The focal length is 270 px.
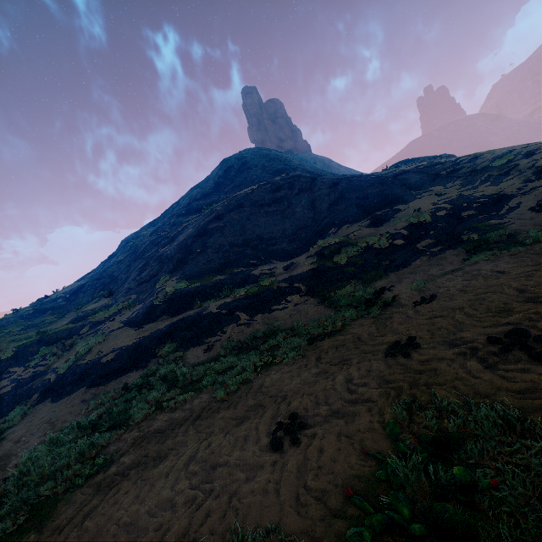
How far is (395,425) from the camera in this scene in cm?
273

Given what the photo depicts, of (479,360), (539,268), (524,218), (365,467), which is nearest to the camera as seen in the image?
(365,467)

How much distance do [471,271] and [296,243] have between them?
12.8 metres

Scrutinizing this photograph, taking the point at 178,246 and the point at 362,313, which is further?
the point at 178,246

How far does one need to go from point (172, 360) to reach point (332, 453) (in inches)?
349

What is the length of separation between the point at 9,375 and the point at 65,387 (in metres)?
6.34

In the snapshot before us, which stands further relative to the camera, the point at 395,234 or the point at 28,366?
the point at 28,366

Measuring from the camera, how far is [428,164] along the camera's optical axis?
2108 centimetres

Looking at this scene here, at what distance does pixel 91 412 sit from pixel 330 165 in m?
75.7

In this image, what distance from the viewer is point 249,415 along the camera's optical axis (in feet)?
15.5

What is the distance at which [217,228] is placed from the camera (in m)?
21.4

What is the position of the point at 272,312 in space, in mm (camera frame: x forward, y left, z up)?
(11375, -53, -1760)

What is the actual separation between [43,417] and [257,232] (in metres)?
15.4

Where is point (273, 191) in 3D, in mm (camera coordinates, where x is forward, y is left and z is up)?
(23234, -254, 6789)

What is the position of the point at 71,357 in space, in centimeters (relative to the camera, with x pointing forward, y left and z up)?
(1357, 999, -435)

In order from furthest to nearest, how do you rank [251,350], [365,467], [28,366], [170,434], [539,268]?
[28,366], [251,350], [539,268], [170,434], [365,467]

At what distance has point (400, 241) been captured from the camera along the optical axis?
13.3m

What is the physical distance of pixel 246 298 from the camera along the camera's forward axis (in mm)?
12664

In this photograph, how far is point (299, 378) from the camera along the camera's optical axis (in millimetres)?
5422

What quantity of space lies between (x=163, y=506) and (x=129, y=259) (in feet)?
101

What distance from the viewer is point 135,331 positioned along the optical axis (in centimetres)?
1396

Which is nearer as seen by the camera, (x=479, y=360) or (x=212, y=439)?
(x=479, y=360)

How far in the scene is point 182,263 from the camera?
771 inches
